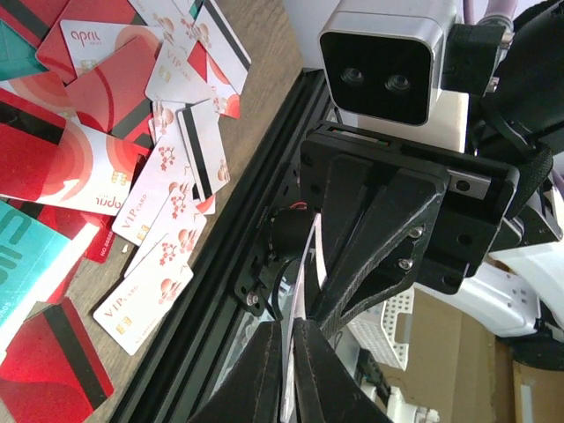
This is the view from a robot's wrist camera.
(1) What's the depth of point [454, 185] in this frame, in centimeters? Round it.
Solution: 16
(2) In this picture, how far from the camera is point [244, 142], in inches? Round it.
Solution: 16
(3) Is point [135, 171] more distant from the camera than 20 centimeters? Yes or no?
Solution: yes
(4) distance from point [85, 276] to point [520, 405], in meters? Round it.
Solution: 2.83
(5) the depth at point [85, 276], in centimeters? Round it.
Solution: 23
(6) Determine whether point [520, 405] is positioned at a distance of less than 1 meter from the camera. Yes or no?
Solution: no
